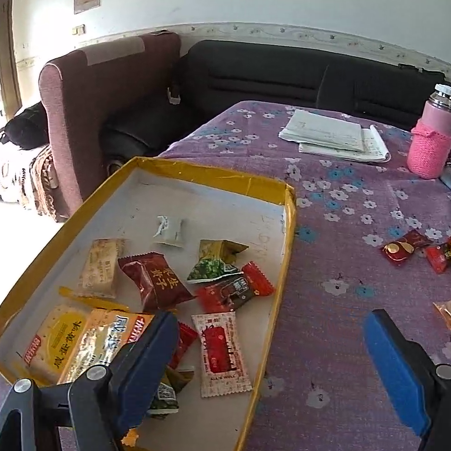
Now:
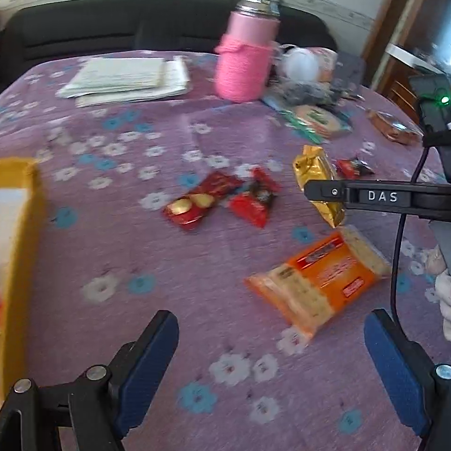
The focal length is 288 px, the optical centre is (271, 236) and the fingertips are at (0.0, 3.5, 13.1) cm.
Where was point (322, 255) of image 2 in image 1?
out of view
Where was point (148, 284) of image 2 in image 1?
[369, 292]
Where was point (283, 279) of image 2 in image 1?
out of view
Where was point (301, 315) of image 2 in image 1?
out of view
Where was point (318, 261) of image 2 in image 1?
out of view
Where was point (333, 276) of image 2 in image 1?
out of view
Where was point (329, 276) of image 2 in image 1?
out of view
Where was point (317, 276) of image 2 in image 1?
out of view
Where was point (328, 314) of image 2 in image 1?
out of view
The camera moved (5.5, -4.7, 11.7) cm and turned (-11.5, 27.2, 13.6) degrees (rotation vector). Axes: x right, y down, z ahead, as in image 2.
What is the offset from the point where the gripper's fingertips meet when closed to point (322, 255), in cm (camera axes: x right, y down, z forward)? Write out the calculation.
Match in image 1: out of view, so can't triangulate
Estimated depth: about 23.6 cm
Right of the camera = (x - centre x) * depth / focal length = (322 - 271) * 23.6 / 288 = 4.2 cm
Down from the camera = (y - centre y) * depth / focal length = (255 - 236) * 23.6 / 288 = 1.6 cm
From the fingertips = (right, down, depth) - fingertips = (4.2, 1.6, 23.6) - (0.0, 3.5, 13.1) = (4.2, -1.9, 10.5) cm
Between the fingers? no
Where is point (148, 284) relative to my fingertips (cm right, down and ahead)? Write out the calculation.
Match in image 1: (369, 292)
Lens distortion: too large to triangulate
Estimated depth: about 19.9 cm
Right of the camera: about -9.1 cm
Down from the camera: about 3.5 cm
From the fingertips = (right, down, depth) - fingertips = (-9.1, 3.5, 19.9) - (0.0, 3.5, 13.1) = (-9.1, 0.0, 6.8) cm
Between the fingers? no
